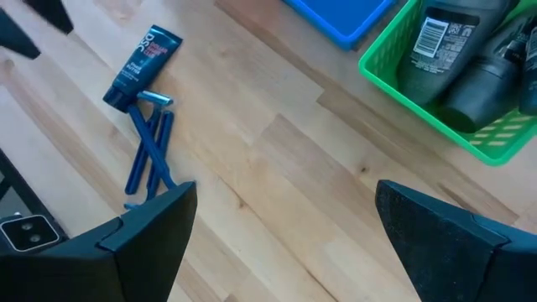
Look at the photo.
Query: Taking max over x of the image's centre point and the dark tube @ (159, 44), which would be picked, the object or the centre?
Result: the centre
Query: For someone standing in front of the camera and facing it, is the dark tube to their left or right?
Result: right
